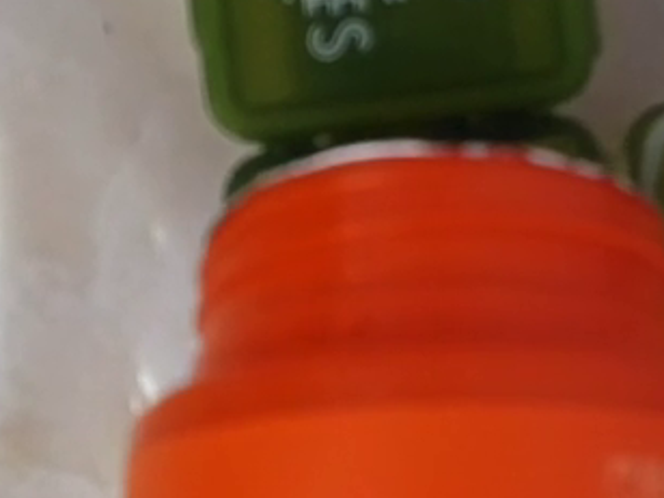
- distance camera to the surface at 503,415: 3 inches
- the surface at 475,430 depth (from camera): 3 inches
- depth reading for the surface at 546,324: 3 inches
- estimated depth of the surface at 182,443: 3 inches
